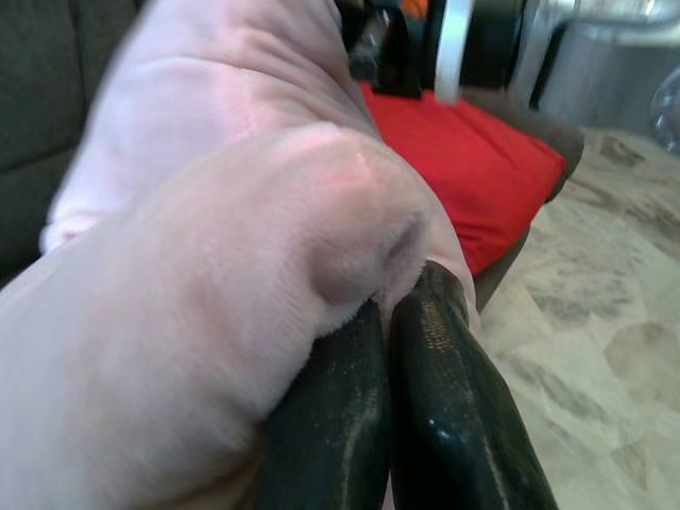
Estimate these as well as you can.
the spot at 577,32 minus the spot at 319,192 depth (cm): 11
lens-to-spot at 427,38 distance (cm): 20
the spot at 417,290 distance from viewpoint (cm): 7
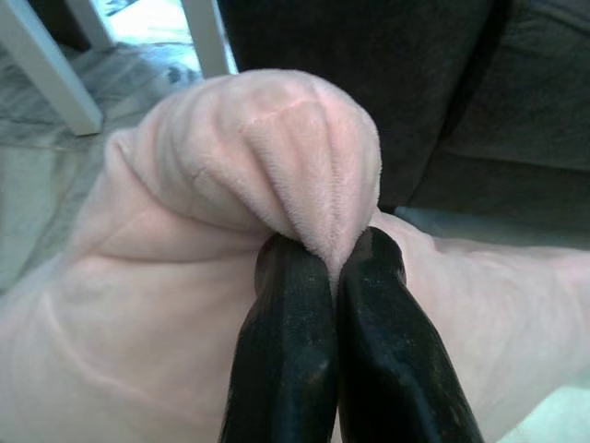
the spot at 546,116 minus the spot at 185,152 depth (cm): 22
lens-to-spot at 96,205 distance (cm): 12
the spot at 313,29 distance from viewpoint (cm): 30
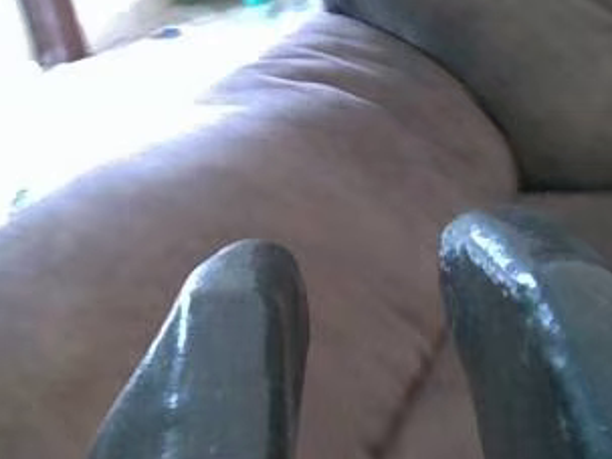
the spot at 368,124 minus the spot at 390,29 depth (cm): -13
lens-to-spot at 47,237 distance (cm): 44
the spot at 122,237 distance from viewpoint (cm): 44
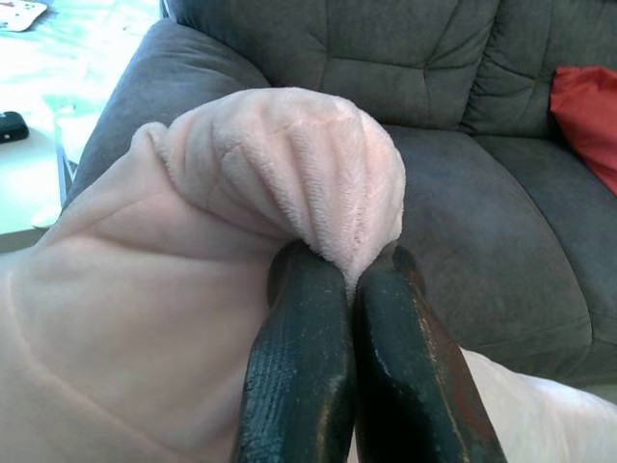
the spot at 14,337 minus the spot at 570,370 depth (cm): -56
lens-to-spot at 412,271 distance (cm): 8
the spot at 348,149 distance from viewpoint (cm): 8
